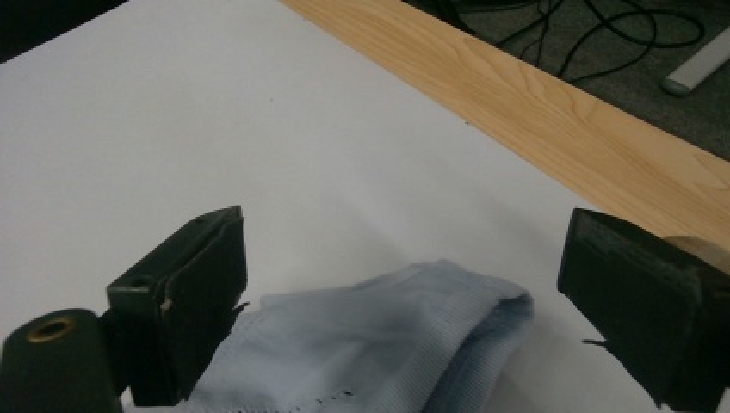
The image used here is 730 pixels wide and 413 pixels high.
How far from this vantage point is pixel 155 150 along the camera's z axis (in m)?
0.285

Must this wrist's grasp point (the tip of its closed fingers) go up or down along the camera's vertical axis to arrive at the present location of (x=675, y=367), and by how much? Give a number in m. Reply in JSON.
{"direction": "down", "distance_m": 0.020}

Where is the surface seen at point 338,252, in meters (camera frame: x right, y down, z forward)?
(-0.015, 0.027, 0.217)

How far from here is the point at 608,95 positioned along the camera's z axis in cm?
109.0

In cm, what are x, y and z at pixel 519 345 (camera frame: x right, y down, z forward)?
(7.4, 6.6, 17.7)

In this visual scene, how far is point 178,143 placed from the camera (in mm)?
285

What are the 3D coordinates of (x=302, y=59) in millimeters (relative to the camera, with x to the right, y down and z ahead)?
(-54, -126, 322)

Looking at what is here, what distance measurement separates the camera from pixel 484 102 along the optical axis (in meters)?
0.291

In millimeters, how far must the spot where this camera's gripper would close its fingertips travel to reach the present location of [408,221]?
111

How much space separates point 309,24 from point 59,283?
0.927 ft

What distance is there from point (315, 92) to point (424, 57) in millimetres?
105

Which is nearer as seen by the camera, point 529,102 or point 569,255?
point 569,255

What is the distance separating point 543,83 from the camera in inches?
11.58

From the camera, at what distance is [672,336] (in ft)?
0.206

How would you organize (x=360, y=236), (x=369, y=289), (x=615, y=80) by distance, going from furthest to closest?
(x=615, y=80), (x=360, y=236), (x=369, y=289)

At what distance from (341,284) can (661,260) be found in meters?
0.157

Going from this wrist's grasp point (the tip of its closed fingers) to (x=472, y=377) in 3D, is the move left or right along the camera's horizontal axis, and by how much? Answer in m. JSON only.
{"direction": "right", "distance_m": 0.037}

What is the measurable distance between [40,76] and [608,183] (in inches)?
19.70

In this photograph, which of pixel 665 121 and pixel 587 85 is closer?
pixel 665 121

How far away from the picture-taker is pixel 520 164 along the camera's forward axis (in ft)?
0.760

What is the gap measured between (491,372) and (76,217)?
0.921 feet

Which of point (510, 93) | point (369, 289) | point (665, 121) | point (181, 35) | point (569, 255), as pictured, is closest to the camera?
point (569, 255)

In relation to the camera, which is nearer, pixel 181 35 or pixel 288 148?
pixel 288 148

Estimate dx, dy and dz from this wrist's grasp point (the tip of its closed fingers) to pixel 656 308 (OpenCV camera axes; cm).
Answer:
(4.3, 1.2, -4.7)

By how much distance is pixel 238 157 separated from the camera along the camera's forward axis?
0.269 meters

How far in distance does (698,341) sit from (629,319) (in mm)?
13

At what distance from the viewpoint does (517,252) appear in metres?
0.203
